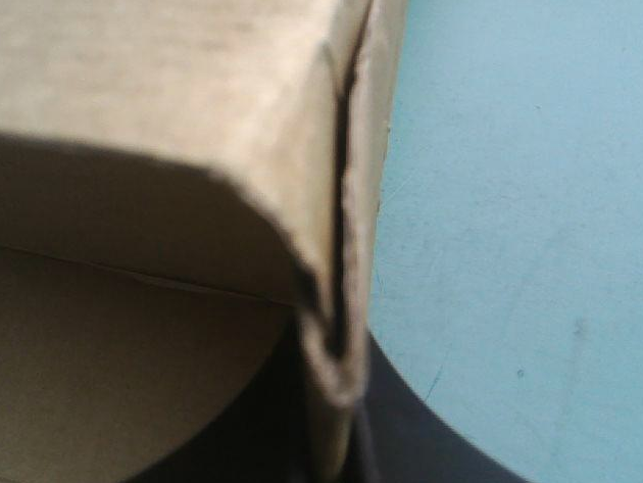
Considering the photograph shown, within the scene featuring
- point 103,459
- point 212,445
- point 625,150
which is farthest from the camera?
point 625,150

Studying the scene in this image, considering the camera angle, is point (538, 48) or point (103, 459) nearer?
point (103, 459)

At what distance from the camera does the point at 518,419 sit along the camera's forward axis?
0.22m

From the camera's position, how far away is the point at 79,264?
0.25m

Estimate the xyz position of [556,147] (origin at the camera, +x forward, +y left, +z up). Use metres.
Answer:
(0.301, -0.140, 0.056)

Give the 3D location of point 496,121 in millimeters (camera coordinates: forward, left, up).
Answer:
(313, -109, 75)

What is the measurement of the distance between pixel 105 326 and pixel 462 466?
8.15 inches

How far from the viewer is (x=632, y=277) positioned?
256 mm

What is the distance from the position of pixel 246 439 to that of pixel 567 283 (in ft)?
0.75

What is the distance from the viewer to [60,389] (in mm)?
225

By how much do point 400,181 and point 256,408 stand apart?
8.93 inches

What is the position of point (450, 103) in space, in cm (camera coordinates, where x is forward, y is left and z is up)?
(32.2, -8.3, 8.9)

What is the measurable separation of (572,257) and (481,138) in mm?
89

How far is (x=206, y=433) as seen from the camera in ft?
0.24

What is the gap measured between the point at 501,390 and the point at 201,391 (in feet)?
0.43

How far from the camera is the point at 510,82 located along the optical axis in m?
0.33

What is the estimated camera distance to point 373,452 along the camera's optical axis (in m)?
0.07

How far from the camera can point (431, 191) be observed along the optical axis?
286mm

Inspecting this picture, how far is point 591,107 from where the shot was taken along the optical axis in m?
0.32

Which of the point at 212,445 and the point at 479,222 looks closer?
the point at 212,445

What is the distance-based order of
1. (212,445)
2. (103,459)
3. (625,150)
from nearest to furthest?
(212,445) < (103,459) < (625,150)

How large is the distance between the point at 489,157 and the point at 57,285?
24.2 centimetres
